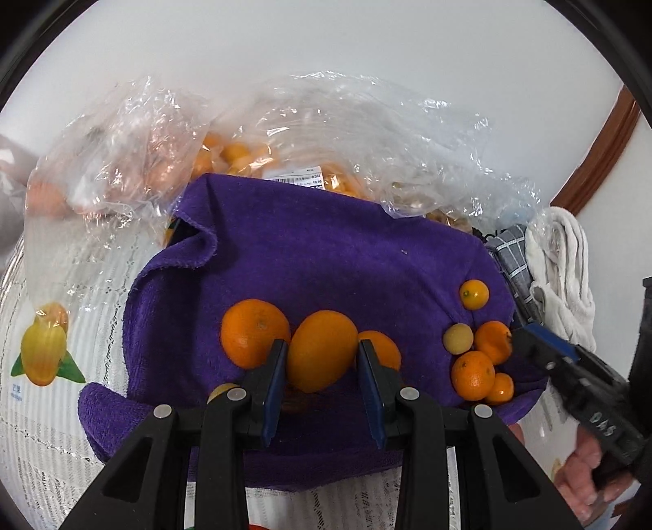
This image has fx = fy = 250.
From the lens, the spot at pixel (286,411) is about 12.1cm away.
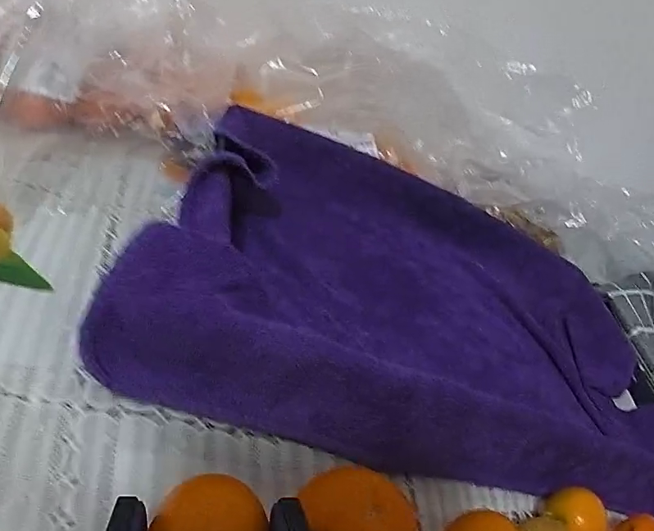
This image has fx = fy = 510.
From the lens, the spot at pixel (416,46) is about 38.6cm away.
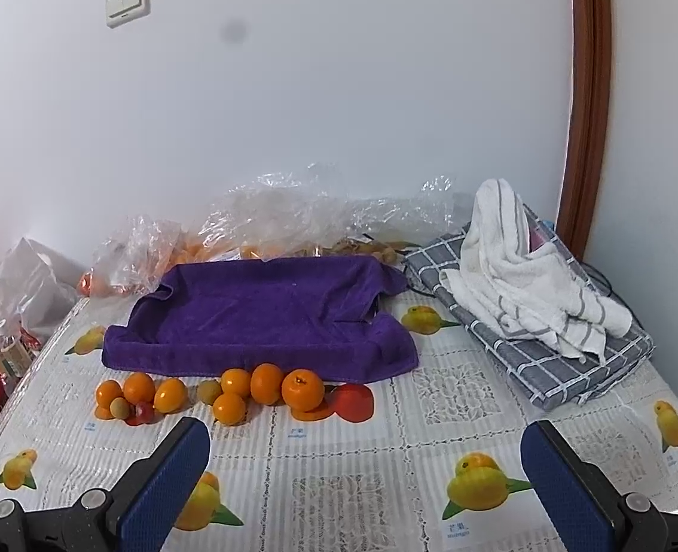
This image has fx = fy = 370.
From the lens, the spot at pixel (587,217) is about 59.0cm away.
